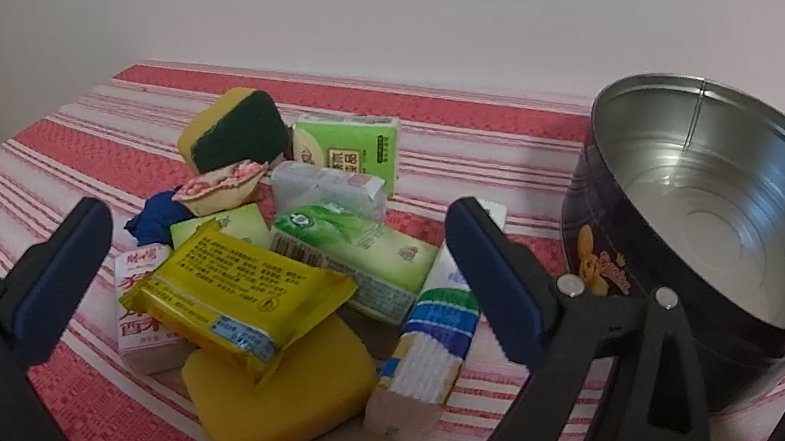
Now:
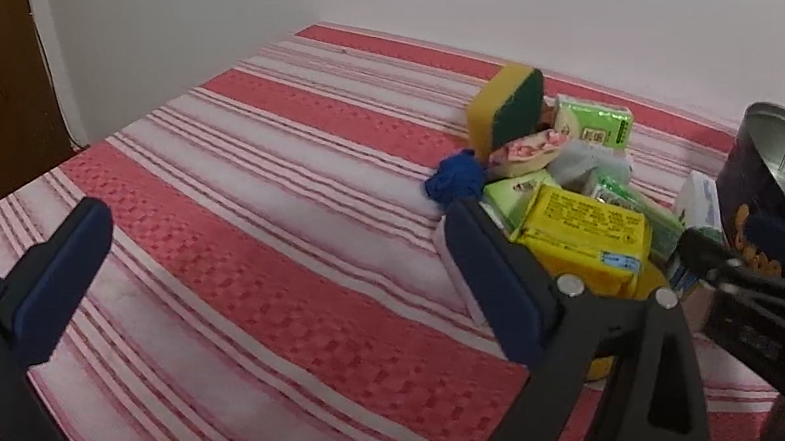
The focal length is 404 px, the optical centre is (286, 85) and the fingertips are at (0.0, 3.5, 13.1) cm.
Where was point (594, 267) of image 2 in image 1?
[205, 336]
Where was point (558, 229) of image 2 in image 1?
[184, 281]
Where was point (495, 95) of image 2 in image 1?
[201, 126]
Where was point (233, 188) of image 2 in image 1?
out of view
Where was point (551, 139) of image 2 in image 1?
[238, 172]
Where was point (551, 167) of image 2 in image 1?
[270, 200]
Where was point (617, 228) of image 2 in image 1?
[263, 287]
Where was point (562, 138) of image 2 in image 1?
[254, 169]
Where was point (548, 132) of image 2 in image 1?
[241, 164]
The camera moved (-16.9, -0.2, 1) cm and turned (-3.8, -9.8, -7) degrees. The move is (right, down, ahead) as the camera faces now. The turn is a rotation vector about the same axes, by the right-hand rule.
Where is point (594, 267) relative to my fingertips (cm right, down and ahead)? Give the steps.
Same point in image 1: (205, 336)
Lens distortion: too large to triangulate
Depth ≈ 13.8 cm
Right of the camera ≈ 14.9 cm
Down from the camera ≈ 8.8 cm
Offset = (right, down, depth) − fingertips = (14.9, 8.8, 13.8) − (0.0, 3.5, 13.1) = (14.9, 5.3, 0.7) cm
Between the fingers? no
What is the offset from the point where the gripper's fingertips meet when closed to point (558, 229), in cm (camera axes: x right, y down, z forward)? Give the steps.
Same point in image 1: (184, 281)
Lens distortion: too large to triangulate
Depth ≈ 16.7 cm
Right of the camera ≈ 14.3 cm
Down from the camera ≈ 7.5 cm
Offset = (right, down, depth) − fingertips = (14.3, 7.5, 16.7) − (0.0, 3.5, 13.1) = (14.3, 4.0, 3.6) cm
Between the fingers? no
